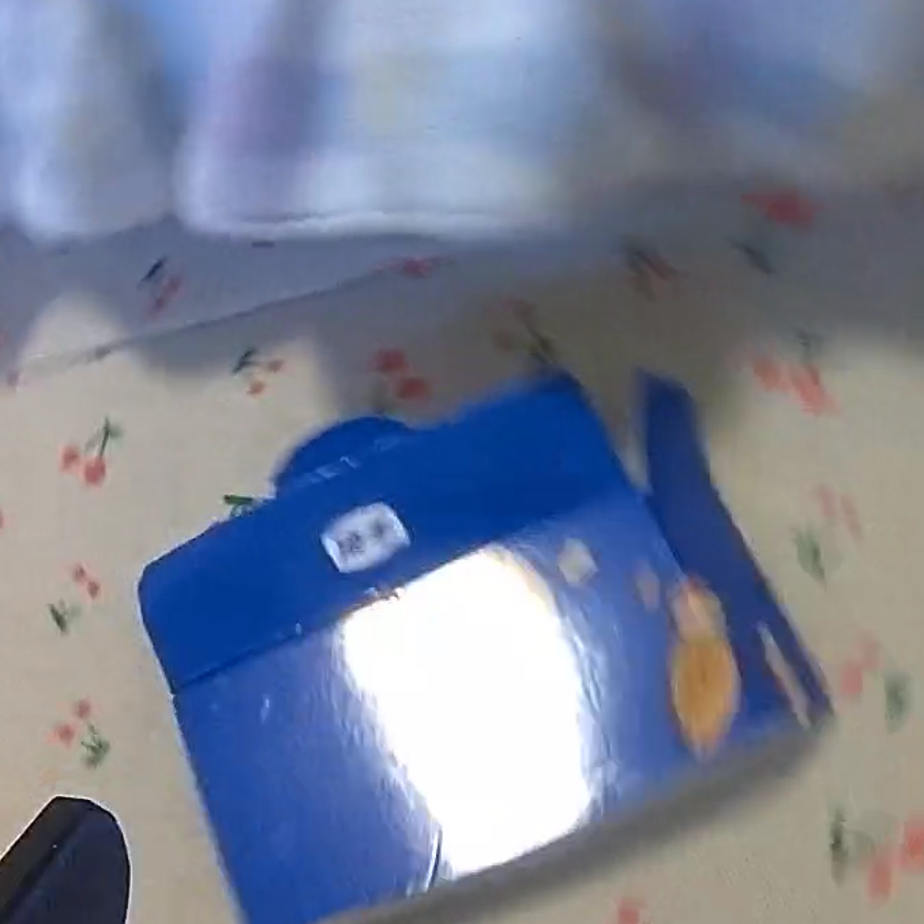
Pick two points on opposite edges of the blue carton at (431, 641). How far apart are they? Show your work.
True size ≈ 11.1 cm
Opposite edges: (185, 740), (731, 521)
Size in pixels = √((731 - 185)² + (740 - 521)²) = 588 px
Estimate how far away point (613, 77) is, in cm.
16.1
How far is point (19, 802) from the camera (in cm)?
18.9
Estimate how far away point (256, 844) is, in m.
0.163
